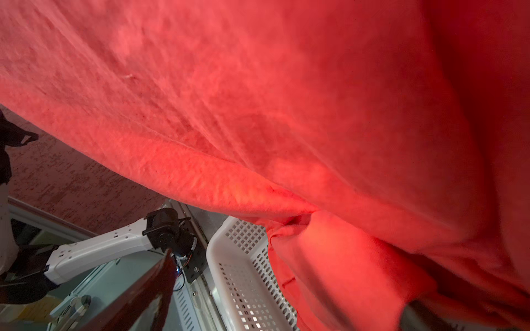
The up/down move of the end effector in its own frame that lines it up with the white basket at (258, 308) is 27.5 centimeters down.
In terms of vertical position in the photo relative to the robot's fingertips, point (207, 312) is further down.
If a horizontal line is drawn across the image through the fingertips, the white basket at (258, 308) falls below it.
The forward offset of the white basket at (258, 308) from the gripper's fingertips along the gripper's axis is 12.3 centimeters.
